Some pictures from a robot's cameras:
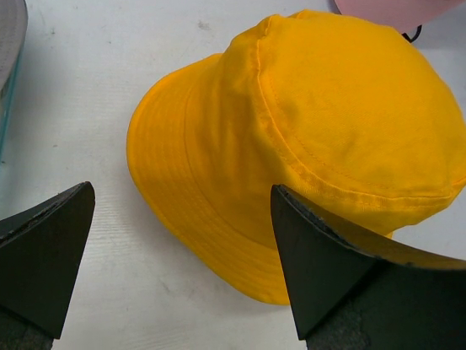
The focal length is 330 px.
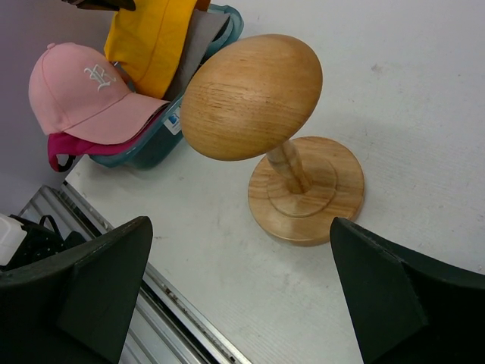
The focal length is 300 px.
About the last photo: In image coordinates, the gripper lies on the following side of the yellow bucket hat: right.
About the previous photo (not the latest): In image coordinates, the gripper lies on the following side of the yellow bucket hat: left.
